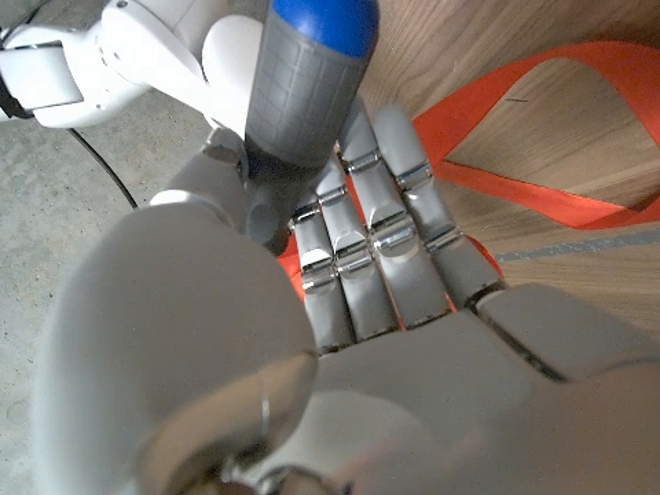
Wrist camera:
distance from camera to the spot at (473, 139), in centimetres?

That's 36.8 centimetres.

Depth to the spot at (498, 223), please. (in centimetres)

Close to 45.5 centimetres.

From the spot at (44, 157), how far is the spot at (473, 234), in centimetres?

Straight line: 95.0 centimetres.

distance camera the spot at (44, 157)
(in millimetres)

Somewhere near 733 millimetres.

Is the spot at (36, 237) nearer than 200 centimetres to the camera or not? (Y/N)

Y

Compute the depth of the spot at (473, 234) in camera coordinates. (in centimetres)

Approximately 52.2 centimetres.

